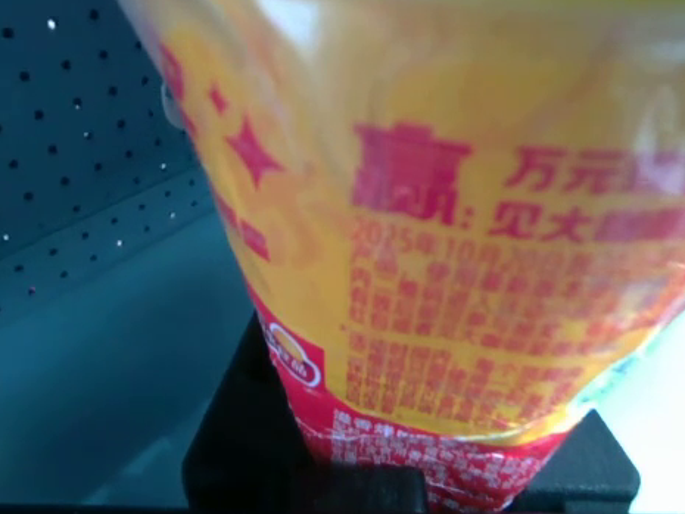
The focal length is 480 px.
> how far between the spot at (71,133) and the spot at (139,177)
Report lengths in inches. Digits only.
2.6
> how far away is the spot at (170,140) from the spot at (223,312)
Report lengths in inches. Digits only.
5.7
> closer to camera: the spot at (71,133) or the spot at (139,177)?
spot at (71,133)
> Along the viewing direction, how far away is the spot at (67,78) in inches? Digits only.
12.0
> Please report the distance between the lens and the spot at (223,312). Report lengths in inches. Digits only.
15.3
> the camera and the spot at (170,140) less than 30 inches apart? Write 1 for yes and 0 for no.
1
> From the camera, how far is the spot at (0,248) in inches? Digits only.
13.0
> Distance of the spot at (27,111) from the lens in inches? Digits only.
11.7
